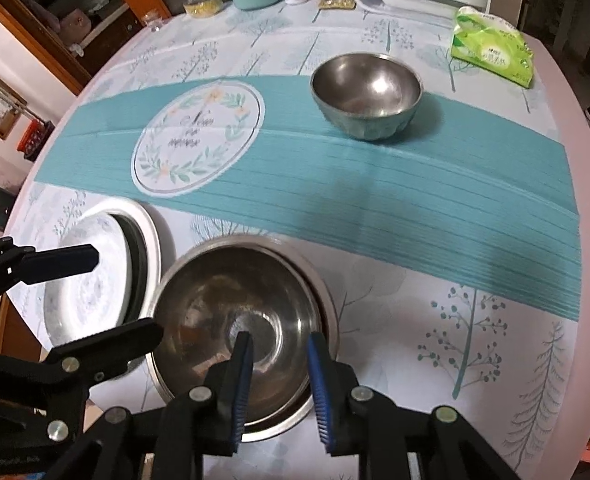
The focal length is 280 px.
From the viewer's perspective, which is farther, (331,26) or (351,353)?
(331,26)

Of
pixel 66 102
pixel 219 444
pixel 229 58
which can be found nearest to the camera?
pixel 219 444

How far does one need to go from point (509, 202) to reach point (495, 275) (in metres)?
0.08

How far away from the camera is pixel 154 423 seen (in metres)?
0.06

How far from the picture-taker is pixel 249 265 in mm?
204

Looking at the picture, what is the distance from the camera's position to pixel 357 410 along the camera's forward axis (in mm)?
70

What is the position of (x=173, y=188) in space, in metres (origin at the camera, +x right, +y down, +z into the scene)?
(-0.143, -0.064, 0.309)

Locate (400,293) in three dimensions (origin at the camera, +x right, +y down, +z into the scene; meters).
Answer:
(0.087, 0.042, 0.217)

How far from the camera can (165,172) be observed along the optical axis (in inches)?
12.71

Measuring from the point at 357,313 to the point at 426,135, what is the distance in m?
0.20

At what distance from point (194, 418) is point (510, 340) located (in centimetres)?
24.7

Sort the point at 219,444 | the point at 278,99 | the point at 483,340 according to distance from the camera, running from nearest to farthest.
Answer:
the point at 219,444
the point at 483,340
the point at 278,99

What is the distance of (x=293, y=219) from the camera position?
261mm

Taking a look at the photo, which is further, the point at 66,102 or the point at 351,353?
the point at 66,102

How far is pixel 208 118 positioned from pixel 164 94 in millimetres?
148

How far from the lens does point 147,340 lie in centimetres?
10.3

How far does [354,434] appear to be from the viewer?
64 mm

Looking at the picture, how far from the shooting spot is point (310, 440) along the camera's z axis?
0.608 feet

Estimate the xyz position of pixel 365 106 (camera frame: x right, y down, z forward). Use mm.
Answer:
(75, -141, 267)

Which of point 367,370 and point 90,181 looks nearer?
point 367,370

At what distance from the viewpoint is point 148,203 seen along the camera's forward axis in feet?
1.02

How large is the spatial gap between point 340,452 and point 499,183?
28.8 cm

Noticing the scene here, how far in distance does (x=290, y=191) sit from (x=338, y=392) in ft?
0.71
